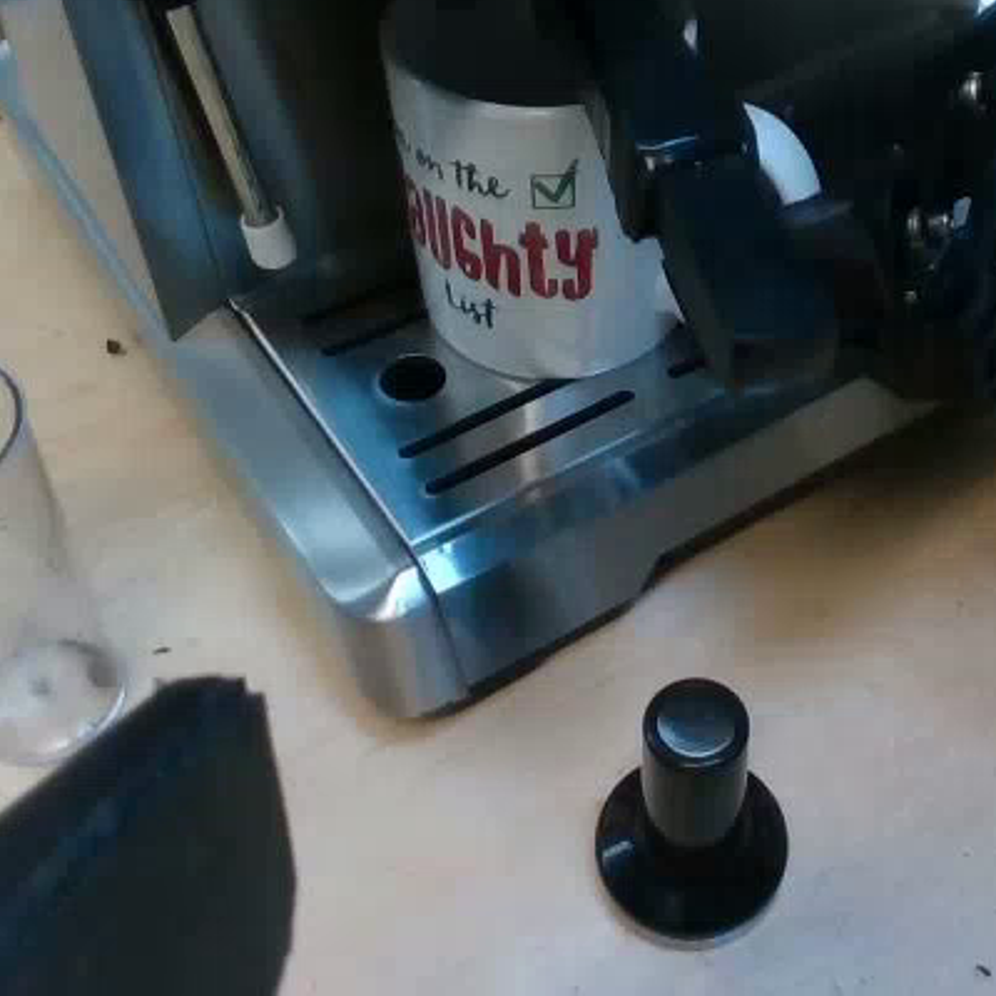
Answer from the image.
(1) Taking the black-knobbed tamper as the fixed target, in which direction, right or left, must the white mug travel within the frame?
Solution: right
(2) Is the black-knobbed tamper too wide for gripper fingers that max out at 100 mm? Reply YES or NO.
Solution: NO
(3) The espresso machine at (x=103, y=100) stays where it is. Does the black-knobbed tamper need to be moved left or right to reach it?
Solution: left
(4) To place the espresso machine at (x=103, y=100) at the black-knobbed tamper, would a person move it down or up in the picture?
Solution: down
